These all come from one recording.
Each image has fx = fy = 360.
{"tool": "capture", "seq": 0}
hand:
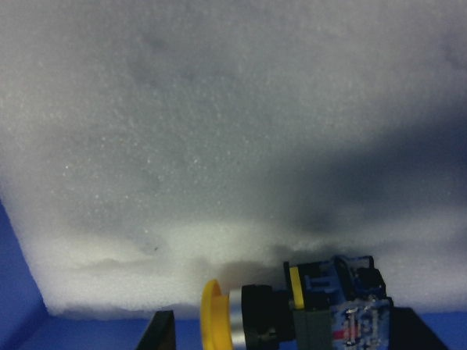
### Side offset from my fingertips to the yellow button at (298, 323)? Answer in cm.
0.6 centimetres right.

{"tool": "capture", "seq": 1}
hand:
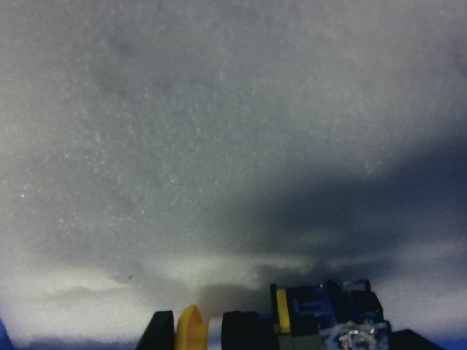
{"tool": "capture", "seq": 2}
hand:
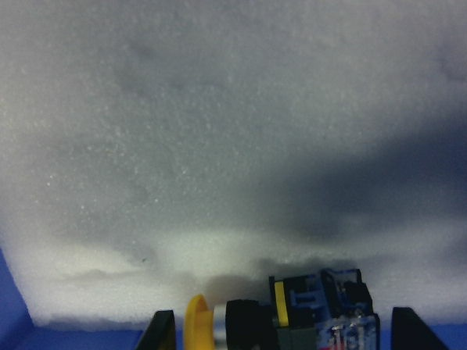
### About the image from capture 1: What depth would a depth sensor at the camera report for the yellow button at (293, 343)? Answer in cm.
~12.8 centimetres.

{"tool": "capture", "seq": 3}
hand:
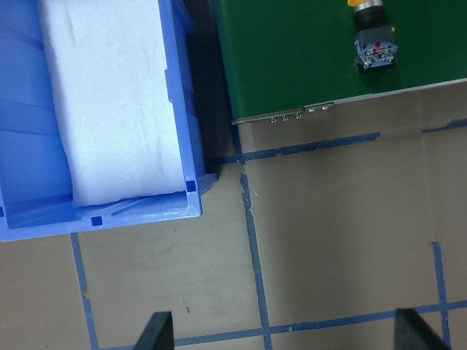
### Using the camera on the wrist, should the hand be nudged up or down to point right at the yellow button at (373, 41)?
Up.

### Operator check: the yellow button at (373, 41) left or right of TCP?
Right.

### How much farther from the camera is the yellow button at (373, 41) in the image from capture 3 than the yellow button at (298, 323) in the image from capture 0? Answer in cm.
22.3 centimetres.

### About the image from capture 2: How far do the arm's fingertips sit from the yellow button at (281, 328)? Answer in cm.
~1.9 centimetres.

